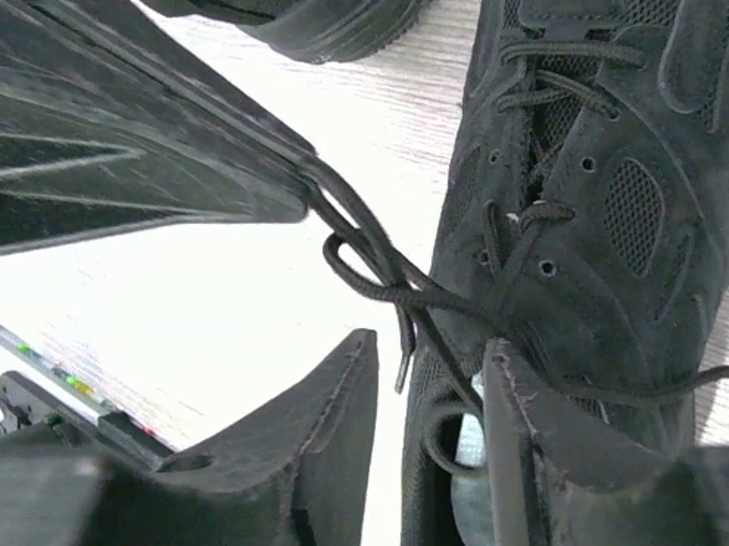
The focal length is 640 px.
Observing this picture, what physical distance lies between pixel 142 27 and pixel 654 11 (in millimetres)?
124

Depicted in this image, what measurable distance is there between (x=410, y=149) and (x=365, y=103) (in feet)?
0.109

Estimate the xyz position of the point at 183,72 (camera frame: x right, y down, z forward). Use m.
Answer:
(-0.034, -0.037, 0.124)

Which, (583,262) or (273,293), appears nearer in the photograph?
(583,262)

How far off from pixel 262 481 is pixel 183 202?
0.301ft

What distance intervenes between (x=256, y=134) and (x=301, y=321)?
0.228m

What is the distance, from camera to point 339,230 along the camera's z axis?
0.501 ft

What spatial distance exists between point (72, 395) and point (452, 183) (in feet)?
1.386

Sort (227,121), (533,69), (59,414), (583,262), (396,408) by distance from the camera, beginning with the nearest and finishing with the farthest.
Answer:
(227,121) → (583,262) → (533,69) → (396,408) → (59,414)

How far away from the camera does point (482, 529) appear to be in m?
0.202

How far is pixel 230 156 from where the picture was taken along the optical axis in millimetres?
128

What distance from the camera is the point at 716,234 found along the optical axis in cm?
16.9

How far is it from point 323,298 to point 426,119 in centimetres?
11.1

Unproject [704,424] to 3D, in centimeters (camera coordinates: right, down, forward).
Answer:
(12.2, 5.5, 21.6)

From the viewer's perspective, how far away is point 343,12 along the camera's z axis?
24.5 cm

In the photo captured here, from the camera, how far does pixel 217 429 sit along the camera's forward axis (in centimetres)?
41.5

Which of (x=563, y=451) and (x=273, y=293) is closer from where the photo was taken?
(x=563, y=451)

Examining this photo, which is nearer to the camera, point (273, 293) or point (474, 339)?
point (474, 339)

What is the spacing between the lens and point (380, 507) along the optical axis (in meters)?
0.338

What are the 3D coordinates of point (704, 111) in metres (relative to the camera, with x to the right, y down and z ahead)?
(0.092, -0.044, 0.163)

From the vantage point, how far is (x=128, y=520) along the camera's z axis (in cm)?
4.2

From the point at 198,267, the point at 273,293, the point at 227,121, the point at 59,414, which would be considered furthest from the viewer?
the point at 59,414

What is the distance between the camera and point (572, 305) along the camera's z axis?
0.156 m
